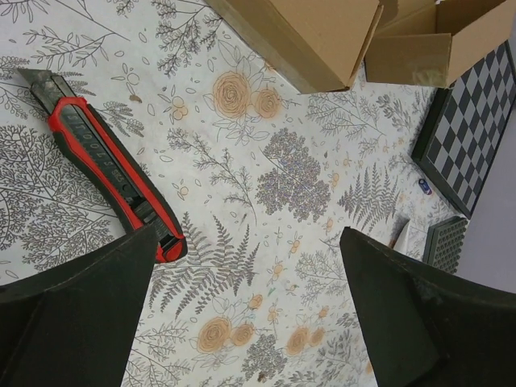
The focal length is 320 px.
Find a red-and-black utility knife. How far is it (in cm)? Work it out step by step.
Pixel: (86, 141)
Opposite edges: (31, 69), (178, 258)
Apparent span = sqrt((178 - 31)**2 + (258 - 69)**2) = 239 px
Physical span ~ 16.2 cm
Depth = focal length * physical span / apparent span = 320 * 16.2 / 239 = 21.7 cm
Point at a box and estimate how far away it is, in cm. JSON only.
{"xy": [314, 40], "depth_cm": 25.0}
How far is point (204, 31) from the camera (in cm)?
24.7
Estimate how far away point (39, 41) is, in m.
0.186
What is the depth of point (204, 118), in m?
0.264
